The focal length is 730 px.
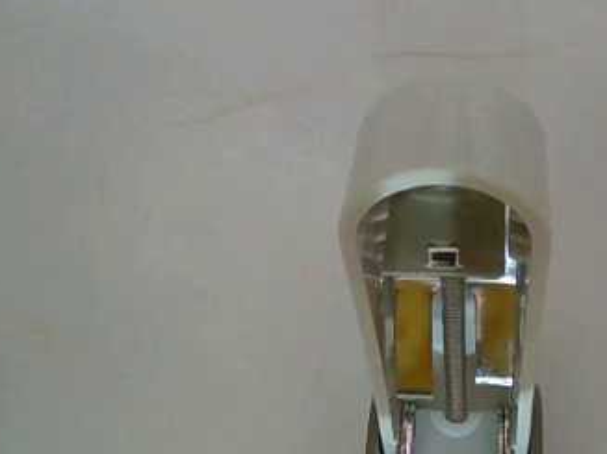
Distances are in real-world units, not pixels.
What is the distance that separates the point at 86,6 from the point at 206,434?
9.5 centimetres

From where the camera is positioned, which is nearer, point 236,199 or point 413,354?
point 413,354

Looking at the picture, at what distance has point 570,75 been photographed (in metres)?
0.14

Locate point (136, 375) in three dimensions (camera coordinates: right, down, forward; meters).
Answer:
(-0.032, 0.029, 0.146)

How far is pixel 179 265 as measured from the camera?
15.0 cm

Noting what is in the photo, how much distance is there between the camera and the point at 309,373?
0.14m

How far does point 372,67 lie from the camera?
0.491 feet

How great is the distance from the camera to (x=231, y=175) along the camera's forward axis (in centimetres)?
15.1

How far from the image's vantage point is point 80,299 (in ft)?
0.50

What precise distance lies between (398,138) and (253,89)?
8.6 cm

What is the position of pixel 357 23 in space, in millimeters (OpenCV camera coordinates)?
(11, -41, 153)

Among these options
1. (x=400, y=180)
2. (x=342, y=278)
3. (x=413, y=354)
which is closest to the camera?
(x=400, y=180)

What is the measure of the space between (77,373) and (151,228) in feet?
0.10

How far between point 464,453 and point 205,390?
0.06m

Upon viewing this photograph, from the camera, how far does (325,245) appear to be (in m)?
0.14

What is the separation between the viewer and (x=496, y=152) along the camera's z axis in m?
0.07

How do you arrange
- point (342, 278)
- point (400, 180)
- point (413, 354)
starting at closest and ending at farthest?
point (400, 180)
point (413, 354)
point (342, 278)

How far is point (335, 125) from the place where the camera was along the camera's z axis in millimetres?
149

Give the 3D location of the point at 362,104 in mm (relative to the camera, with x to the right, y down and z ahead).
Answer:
(12, -24, 148)

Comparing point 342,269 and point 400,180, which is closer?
point 400,180

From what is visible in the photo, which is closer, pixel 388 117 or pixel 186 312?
pixel 388 117

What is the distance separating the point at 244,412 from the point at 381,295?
0.211 ft

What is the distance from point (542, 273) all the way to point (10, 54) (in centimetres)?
13.6
